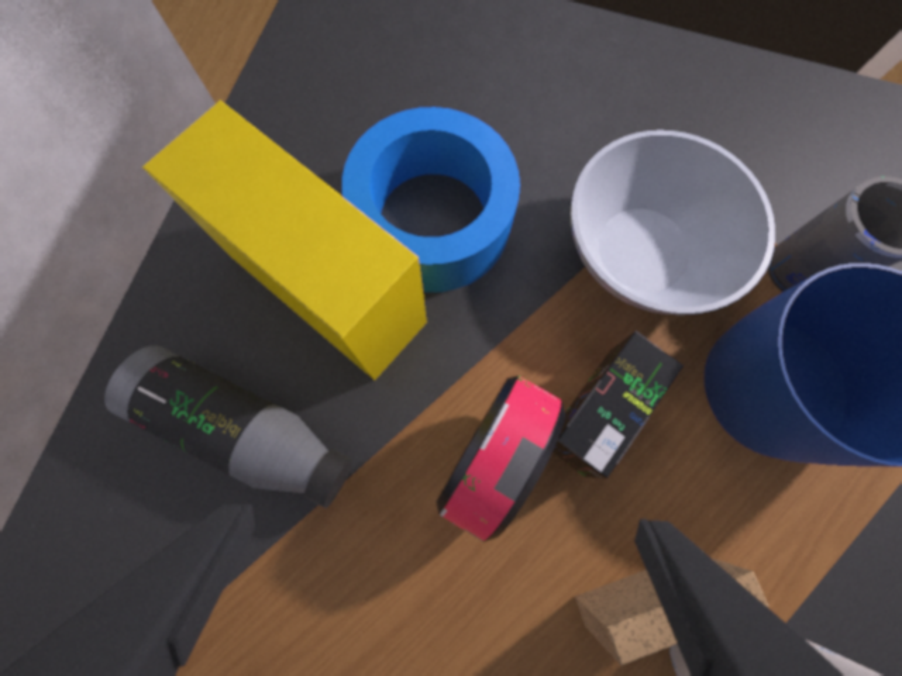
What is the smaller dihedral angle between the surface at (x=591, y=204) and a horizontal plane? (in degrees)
~56 degrees.
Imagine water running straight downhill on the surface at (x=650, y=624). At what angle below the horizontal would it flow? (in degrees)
~0 degrees.
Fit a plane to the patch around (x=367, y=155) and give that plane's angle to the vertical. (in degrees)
~89 degrees.
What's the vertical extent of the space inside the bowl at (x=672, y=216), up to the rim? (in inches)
~1.8 inches.
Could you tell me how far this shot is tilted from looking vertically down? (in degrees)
~15 degrees.
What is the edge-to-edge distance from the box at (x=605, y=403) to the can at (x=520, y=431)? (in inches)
~0.2 inches.
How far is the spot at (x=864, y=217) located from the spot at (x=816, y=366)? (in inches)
~3.8 inches.
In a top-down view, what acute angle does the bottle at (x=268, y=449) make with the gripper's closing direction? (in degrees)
~24 degrees.
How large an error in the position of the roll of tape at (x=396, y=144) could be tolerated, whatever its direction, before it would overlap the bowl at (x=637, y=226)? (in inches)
~1.3 inches.
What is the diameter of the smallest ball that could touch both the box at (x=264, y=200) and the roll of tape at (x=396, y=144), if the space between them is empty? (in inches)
~0.2 inches.
